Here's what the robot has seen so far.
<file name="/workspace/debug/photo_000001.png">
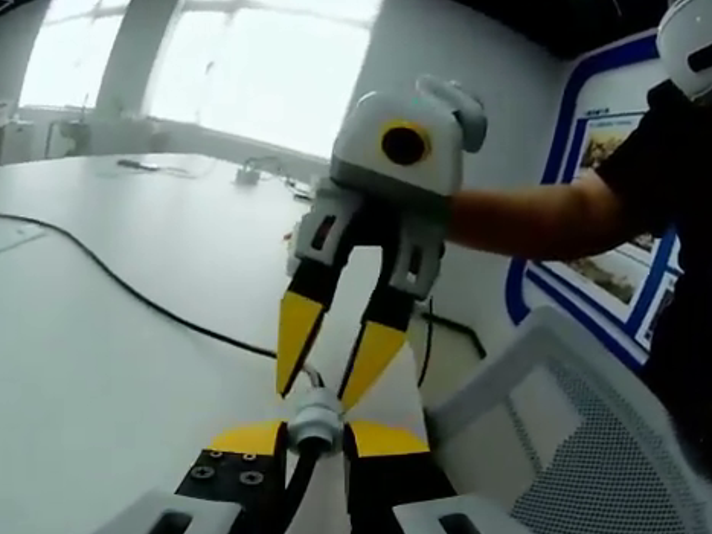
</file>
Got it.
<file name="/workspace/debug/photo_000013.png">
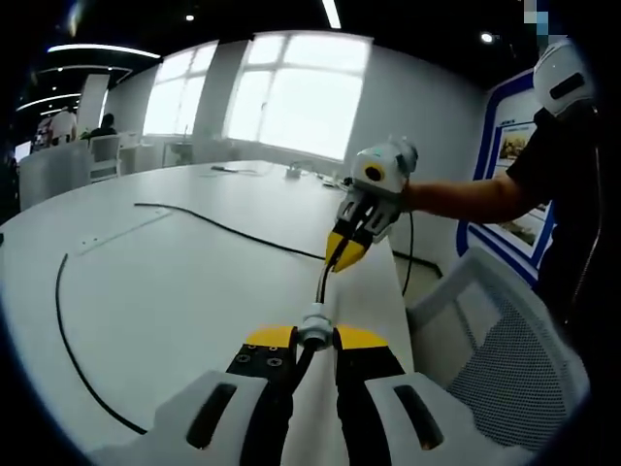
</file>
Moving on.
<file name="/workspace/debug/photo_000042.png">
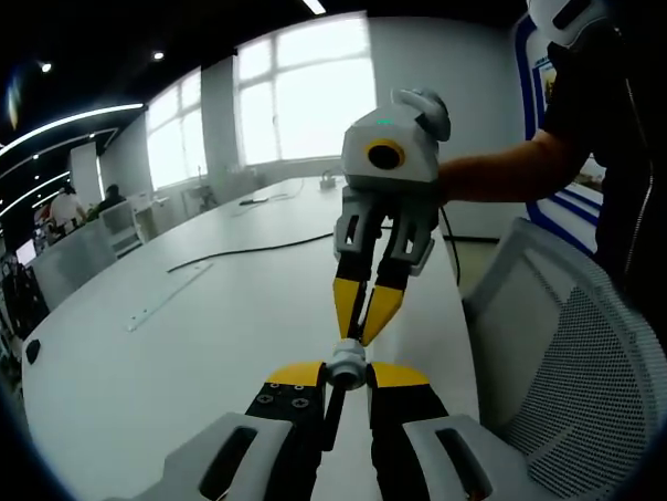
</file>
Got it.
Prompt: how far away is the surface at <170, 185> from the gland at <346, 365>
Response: 456.3 cm

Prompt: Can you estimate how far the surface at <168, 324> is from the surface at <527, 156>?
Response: 64.8 cm

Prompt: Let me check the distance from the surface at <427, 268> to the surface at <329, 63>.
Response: 262.5 cm

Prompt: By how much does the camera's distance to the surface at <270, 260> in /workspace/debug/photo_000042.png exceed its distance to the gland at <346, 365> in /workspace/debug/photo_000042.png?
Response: 44.1 cm

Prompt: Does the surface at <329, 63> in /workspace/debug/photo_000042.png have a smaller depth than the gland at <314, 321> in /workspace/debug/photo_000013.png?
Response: nope

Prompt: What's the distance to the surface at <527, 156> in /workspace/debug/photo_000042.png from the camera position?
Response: 22.4 cm

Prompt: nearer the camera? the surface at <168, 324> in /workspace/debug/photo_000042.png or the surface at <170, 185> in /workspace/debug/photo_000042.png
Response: the surface at <168, 324> in /workspace/debug/photo_000042.png

